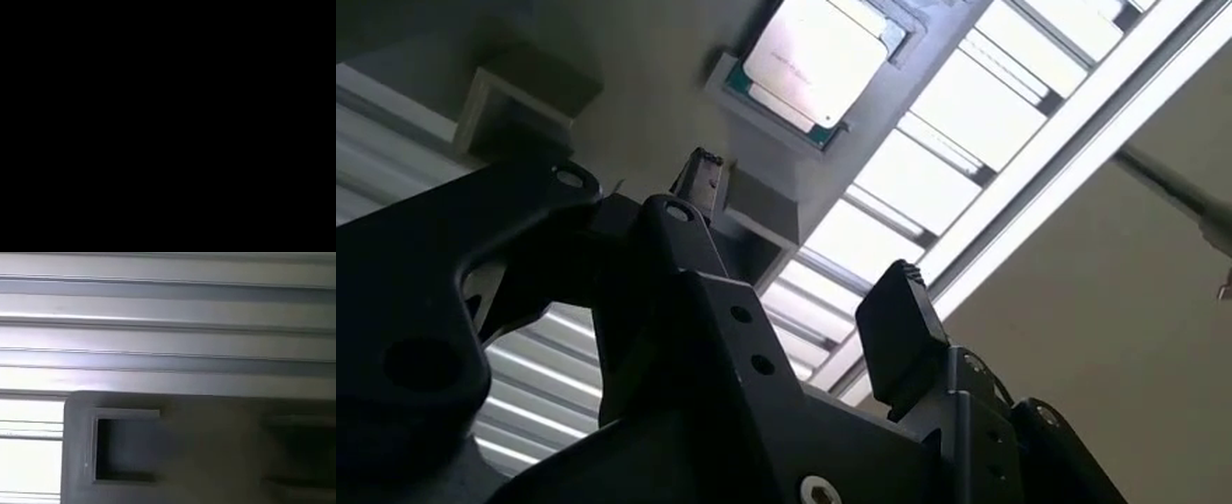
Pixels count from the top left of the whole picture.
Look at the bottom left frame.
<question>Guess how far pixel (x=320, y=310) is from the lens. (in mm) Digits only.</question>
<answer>271</answer>
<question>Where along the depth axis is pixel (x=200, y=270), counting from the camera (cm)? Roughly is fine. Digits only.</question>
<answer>26</answer>
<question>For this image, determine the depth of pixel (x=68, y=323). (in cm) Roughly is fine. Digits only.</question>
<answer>25</answer>
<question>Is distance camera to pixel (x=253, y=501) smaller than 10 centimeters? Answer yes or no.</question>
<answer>No.</answer>
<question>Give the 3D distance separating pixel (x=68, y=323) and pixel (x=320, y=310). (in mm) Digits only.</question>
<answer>138</answer>
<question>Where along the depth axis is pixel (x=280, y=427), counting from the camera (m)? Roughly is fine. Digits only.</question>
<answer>0.26</answer>
